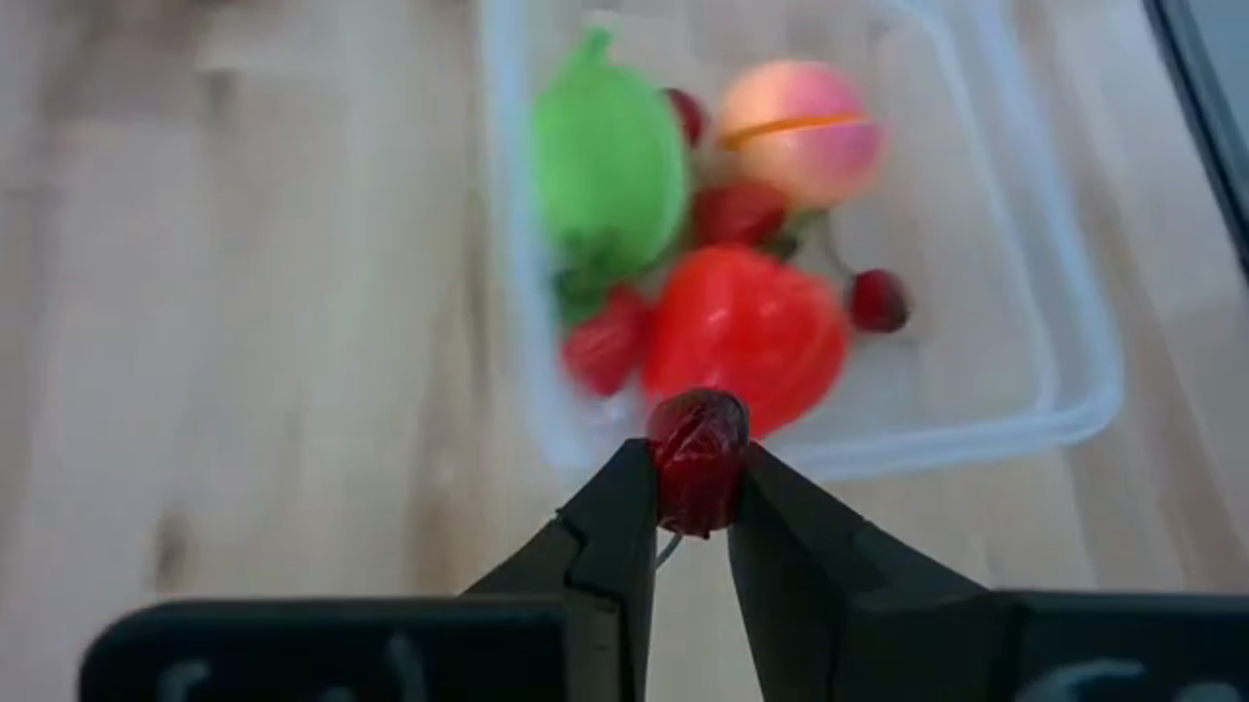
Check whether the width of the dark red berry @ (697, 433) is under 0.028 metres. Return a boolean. true
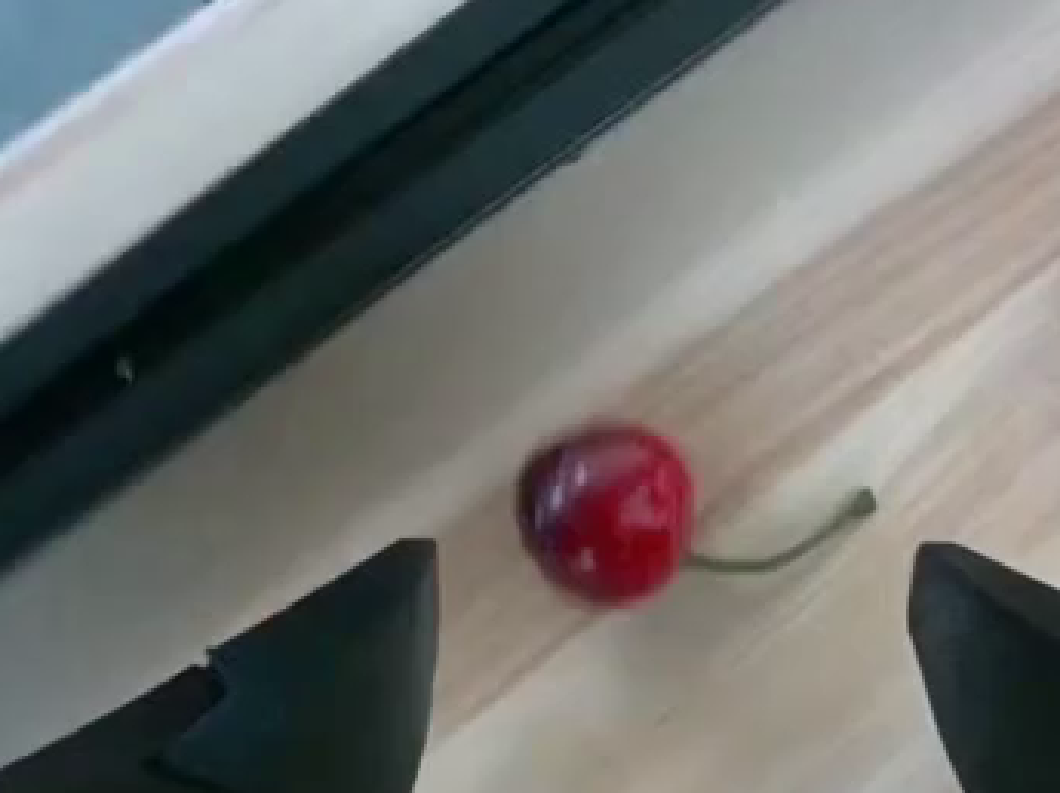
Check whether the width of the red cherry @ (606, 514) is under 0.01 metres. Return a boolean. false
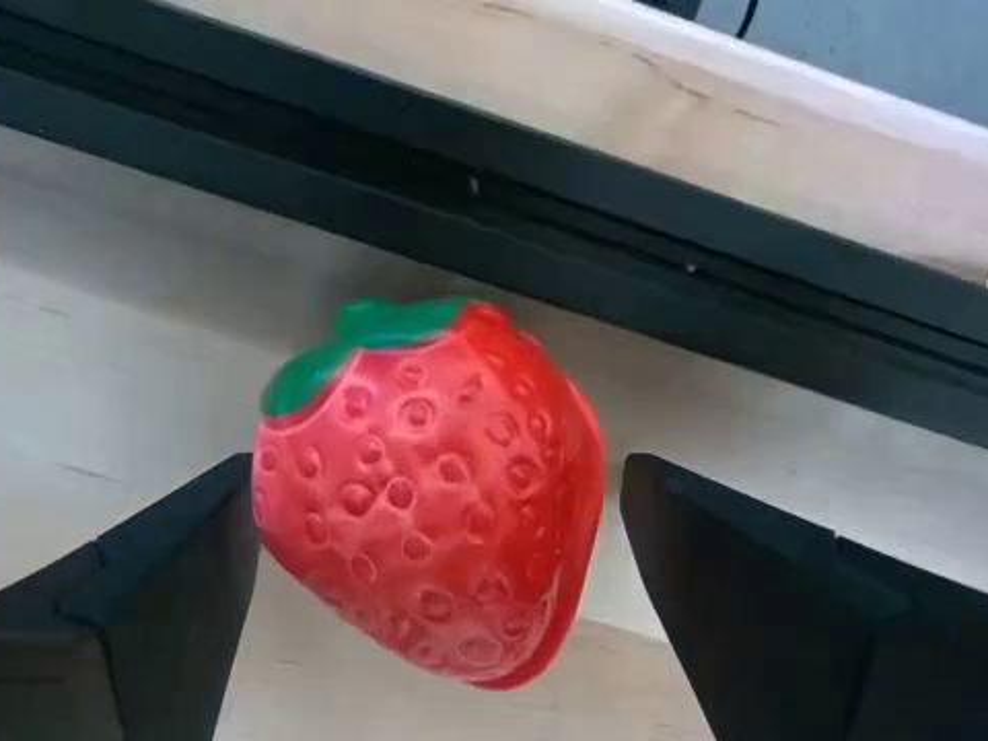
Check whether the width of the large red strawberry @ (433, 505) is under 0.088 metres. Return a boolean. true
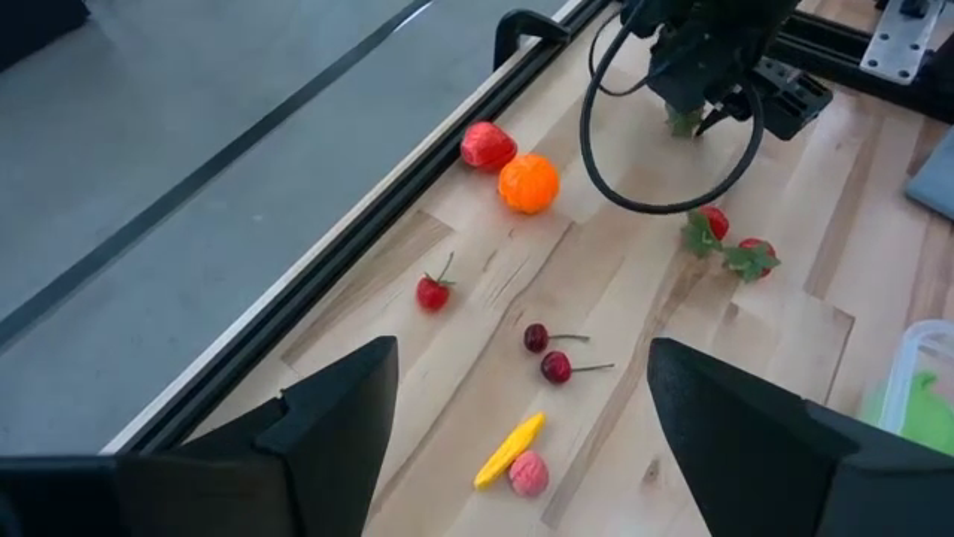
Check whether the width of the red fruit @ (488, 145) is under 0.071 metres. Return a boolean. true
